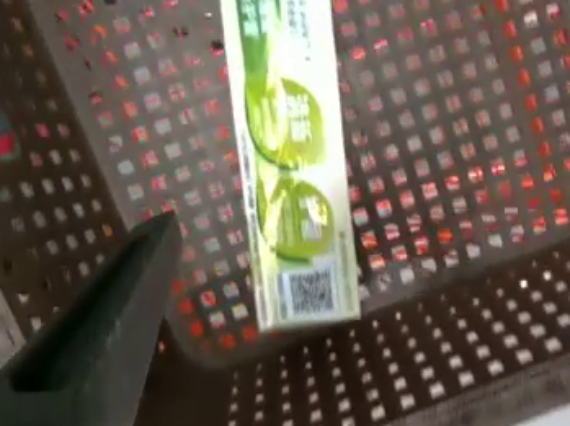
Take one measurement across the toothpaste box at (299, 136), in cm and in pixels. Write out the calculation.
Actual span ≈ 3.6 cm
Endpoints: (237, 143), (341, 133)
Span in the image = √((341 − 237)² + (143 − 133)²) = 104 px
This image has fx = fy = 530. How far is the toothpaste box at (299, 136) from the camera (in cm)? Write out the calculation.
Distance = focal length × actual span / span in the image = 530 × 3.6 / 104 = 18.3 cm
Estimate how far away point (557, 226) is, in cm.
25.8
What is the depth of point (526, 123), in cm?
25.6
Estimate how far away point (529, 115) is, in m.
0.26
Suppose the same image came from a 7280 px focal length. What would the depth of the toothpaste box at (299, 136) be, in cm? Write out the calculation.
Distance = focal length × actual span / span in the image = 7280 × 3.6 / 104 = 252.0 cm
